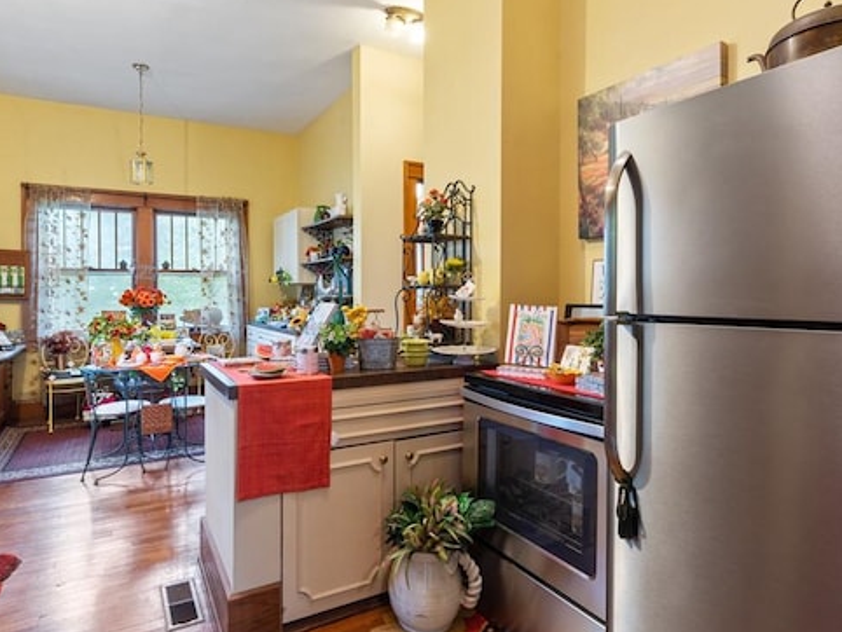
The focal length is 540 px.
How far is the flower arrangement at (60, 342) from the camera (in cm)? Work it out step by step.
Edges: (46, 350), (78, 335)
True size: about 35.3 cm
Size in the image = sqrt((78 - 46)^2 + (350 - 335)^2) = 35 px
Depth = focal length * true size / size in the image = 540 * 35.3 / 35 = 544.6 cm
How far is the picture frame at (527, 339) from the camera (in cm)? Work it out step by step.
Edges: (531, 305), (531, 367)
True size: about 26.6 cm
Size in the image = 367 - 305 = 62 px
Depth = focal length * true size / size in the image = 540 * 26.6 / 62 = 231.7 cm
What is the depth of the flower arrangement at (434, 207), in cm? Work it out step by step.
Edges: (417, 205), (451, 205)
True size: about 16.9 cm
Size in the image = 451 - 417 = 34 px
Depth = focal length * true size / size in the image = 540 * 16.9 / 34 = 268.4 cm
